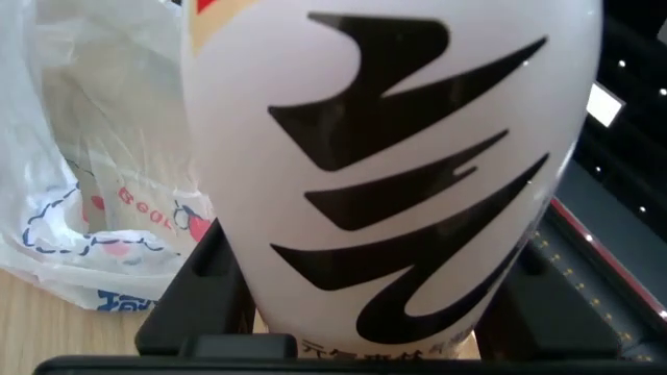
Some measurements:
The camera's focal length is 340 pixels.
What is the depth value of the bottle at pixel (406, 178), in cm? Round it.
5 centimetres

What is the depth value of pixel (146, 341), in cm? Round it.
7 centimetres

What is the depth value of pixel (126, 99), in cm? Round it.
35 centimetres

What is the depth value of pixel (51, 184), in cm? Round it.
20 centimetres

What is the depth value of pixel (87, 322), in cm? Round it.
22 centimetres

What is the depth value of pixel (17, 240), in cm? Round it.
18 centimetres

